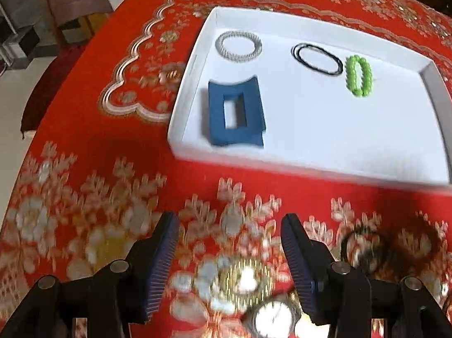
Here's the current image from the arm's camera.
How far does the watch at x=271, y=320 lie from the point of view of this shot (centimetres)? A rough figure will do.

Somewhere near 17 cm.

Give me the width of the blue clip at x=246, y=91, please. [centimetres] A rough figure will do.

Around 5 cm, I'd say.

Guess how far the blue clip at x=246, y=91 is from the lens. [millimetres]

It's about 231 mm away.

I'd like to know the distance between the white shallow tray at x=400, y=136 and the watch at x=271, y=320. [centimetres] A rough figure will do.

About 24 cm apart.

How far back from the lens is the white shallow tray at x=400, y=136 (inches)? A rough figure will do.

About 10 in.

